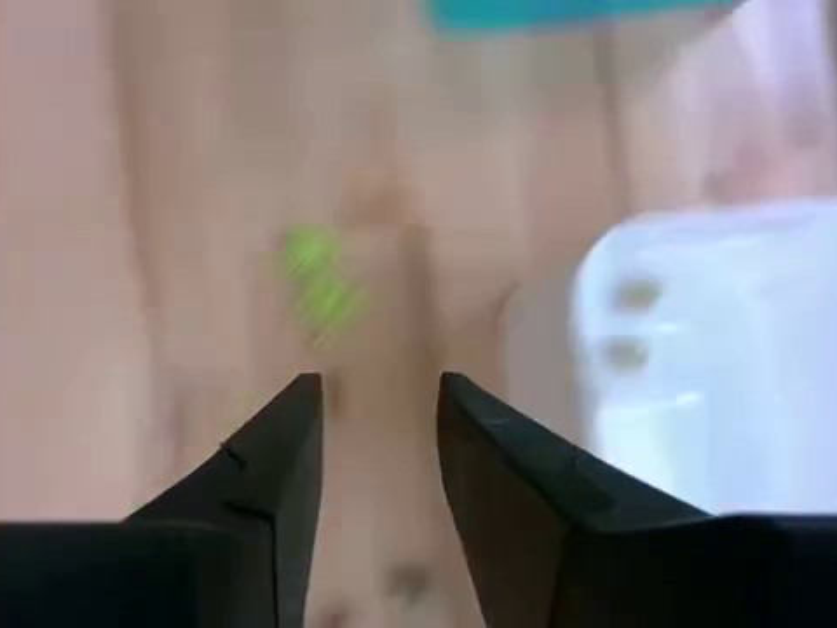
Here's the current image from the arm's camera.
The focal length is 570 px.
left or right of the jaws: the lime-green trinket located at (319, 279)
[A] right [B] left
Answer: B
How far forward along the tool axis does the white bin located at (726, 349) sit relative to the gripper's fingertips?
[A] 0.061 m [B] 0.132 m
Answer: B
What depth does the camera see the lime-green trinket located at (319, 279) at?
[A] 0.097 m [B] 0.152 m [C] 0.239 m [D] 0.374 m
Answer: C
Right or left: which way to slide the gripper toward the white bin located at (726, 349)?
[A] right [B] left
Answer: A
